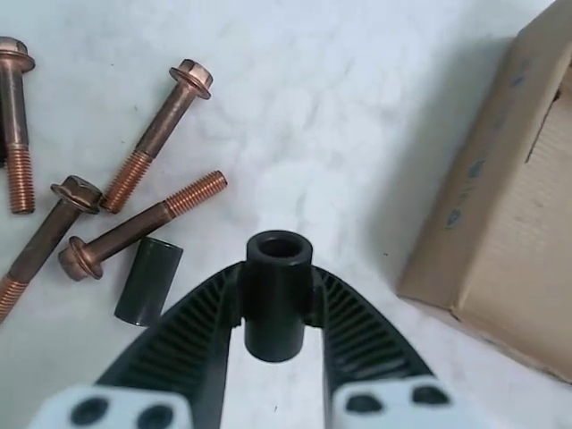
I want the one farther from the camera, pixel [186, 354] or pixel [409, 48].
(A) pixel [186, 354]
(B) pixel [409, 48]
B
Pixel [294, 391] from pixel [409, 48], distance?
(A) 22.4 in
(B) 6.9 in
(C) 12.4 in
B
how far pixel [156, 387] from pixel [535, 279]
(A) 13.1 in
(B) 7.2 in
B
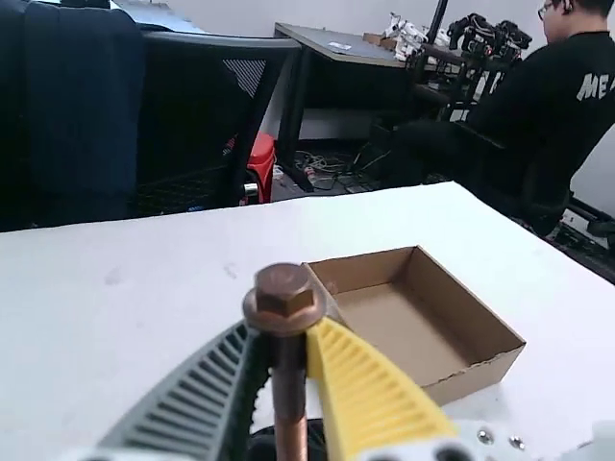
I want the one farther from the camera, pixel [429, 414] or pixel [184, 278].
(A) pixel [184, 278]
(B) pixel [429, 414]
A
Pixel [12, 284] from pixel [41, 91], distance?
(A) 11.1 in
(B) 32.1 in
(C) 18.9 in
A
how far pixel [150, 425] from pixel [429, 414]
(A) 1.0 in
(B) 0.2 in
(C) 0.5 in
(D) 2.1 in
D
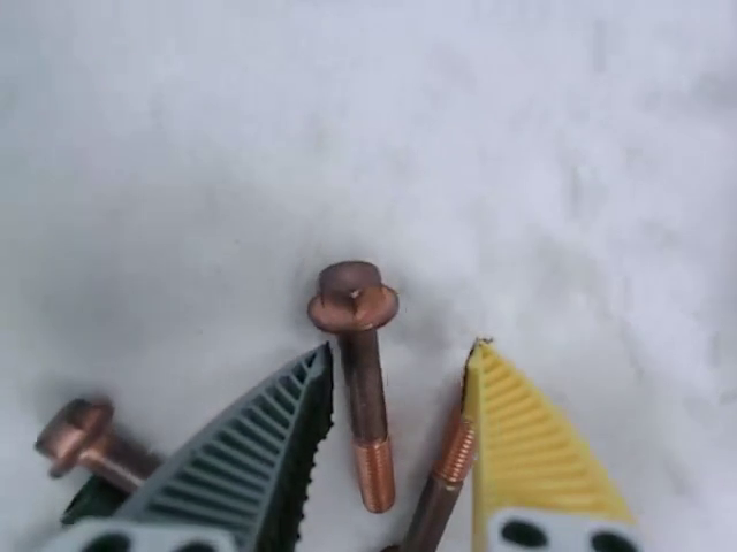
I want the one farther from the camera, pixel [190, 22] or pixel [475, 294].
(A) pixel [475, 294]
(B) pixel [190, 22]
A
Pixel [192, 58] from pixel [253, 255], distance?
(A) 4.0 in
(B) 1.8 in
B
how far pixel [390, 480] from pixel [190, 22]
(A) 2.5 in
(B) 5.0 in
B
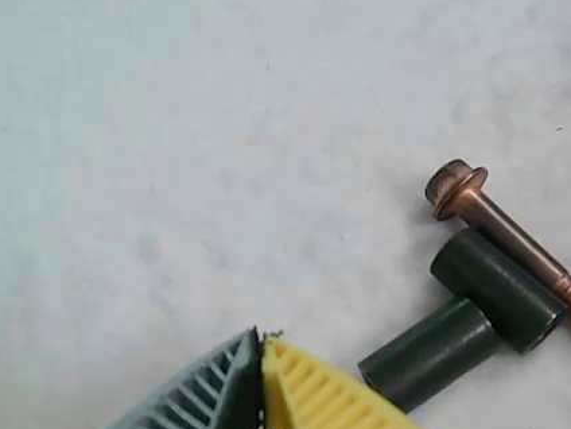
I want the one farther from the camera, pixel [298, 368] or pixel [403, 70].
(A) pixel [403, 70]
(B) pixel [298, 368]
A
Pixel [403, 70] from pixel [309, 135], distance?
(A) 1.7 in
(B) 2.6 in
A
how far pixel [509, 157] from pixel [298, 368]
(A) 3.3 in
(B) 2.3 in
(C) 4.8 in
C
